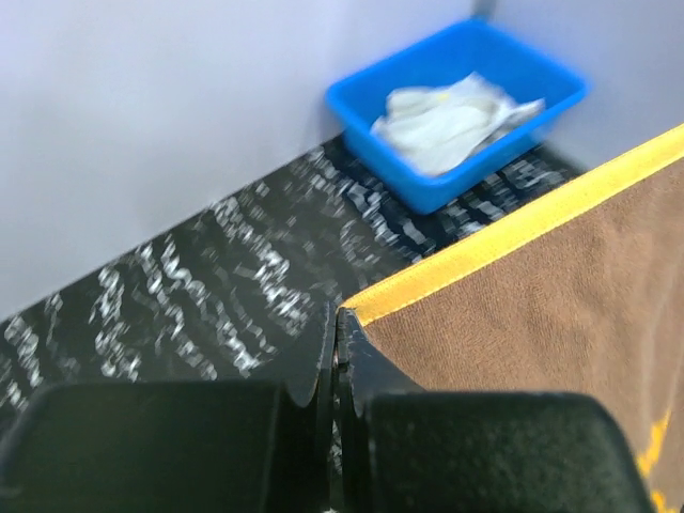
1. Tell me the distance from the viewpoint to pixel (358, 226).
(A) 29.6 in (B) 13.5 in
A
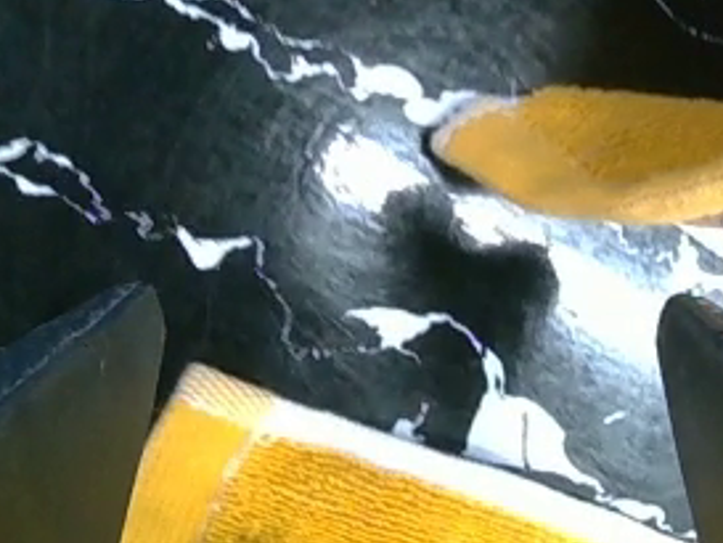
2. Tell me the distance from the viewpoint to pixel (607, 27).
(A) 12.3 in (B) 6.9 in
B
